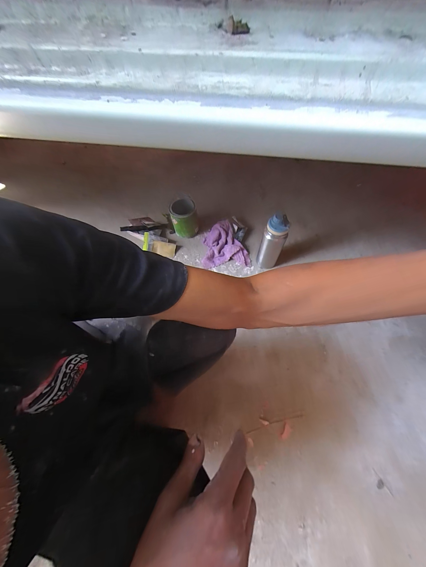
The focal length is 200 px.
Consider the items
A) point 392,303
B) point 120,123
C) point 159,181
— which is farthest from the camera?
point 159,181

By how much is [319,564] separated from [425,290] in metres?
0.67

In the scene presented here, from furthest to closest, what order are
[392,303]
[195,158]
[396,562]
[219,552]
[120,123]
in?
[195,158]
[396,562]
[120,123]
[392,303]
[219,552]

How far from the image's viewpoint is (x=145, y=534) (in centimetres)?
17.7

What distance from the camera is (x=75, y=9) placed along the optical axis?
209 millimetres

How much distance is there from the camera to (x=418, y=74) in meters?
0.19

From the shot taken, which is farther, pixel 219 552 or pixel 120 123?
pixel 120 123

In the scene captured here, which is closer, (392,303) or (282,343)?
(392,303)

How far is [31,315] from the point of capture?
168 mm

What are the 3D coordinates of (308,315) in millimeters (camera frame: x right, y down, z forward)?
(113, 38, 241)

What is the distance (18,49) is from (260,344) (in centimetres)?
72.5

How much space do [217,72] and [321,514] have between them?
2.794 ft

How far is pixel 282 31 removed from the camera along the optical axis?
0.670ft

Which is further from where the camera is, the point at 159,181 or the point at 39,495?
the point at 159,181

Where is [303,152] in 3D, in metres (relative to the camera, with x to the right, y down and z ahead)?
(0.116, -0.168, 0.263)

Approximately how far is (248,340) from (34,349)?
0.56 meters

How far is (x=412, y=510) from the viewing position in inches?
19.00

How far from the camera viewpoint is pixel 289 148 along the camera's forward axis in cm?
25.5

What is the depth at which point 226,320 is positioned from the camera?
0.26 m

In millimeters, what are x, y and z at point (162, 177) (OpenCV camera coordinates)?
(-265, -556, 1068)

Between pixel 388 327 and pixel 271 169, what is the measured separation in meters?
0.81

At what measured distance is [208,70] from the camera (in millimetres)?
204

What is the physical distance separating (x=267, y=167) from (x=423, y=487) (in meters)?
1.18
